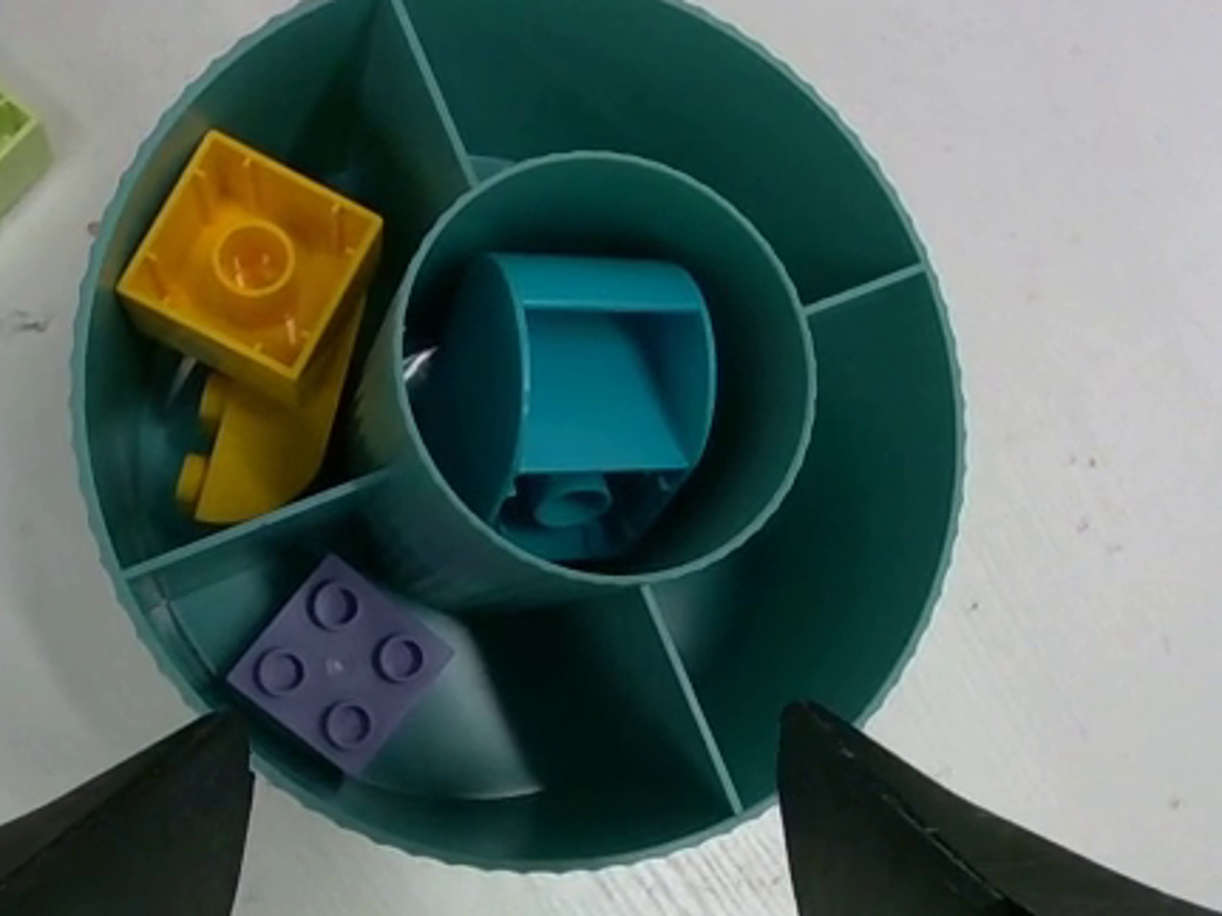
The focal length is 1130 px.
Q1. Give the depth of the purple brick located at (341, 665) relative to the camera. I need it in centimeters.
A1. 21.3

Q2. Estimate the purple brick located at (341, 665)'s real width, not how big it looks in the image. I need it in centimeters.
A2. 3.1

